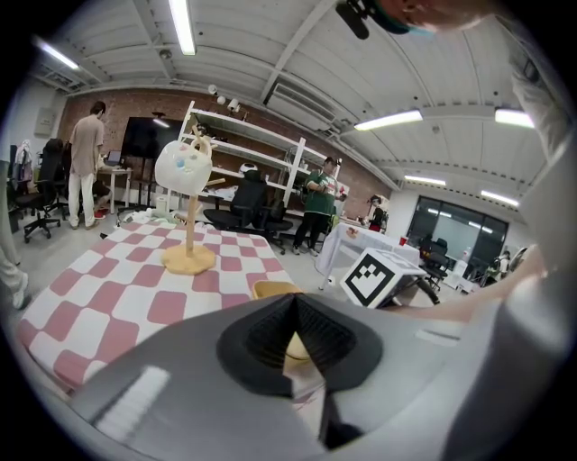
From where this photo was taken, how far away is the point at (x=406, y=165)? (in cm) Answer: 283 centimetres
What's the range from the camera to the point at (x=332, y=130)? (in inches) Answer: 102 inches
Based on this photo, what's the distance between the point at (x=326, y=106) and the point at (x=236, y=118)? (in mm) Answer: 1646 millimetres
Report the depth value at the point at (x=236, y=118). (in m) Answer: 1.85 metres
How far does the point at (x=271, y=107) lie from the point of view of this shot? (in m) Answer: 2.12 metres
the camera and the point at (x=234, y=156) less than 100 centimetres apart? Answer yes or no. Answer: No
